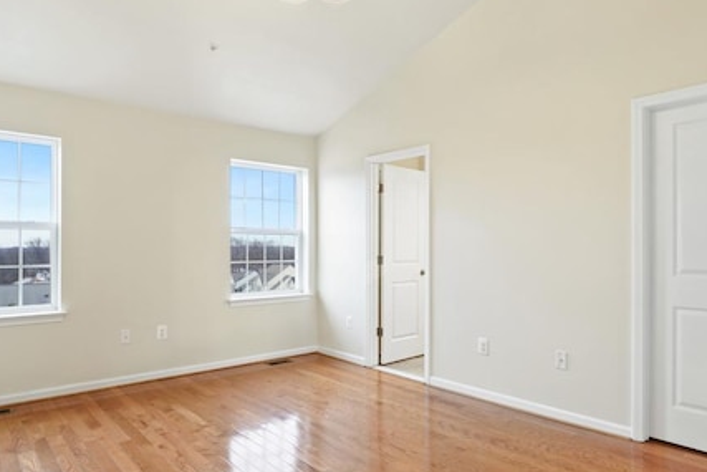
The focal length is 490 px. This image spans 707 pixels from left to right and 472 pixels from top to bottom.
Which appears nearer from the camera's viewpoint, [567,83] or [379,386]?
[567,83]

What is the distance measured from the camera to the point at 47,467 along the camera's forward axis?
2.58m

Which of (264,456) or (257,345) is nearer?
(264,456)

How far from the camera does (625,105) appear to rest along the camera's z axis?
3.03 m

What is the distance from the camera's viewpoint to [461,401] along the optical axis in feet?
12.1

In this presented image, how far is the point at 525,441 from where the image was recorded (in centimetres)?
292

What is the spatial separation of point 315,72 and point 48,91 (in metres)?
2.13

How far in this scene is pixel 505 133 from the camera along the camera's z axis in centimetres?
365

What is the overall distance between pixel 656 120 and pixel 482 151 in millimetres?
1174

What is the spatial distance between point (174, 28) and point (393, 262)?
9.12ft

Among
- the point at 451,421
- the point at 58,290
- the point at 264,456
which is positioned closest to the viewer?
the point at 264,456

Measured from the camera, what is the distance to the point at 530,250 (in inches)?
137

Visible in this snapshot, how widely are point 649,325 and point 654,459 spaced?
765 millimetres

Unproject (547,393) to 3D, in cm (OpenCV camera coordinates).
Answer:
(135, 110, 334)

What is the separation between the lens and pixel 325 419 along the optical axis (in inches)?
131

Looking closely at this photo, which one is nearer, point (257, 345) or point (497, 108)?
point (497, 108)

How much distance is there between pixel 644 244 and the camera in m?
2.95

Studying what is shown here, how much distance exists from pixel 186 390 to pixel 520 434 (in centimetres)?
267

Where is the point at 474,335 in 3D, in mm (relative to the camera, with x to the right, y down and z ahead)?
(954, 789, 3811)

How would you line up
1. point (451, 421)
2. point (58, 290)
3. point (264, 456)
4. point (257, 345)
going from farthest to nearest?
point (257, 345) > point (58, 290) > point (451, 421) > point (264, 456)

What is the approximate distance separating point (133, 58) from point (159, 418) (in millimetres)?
2642

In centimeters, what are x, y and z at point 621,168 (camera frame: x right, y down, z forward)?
(166, -41, 303)

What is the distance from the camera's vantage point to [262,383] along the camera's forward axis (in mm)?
4229
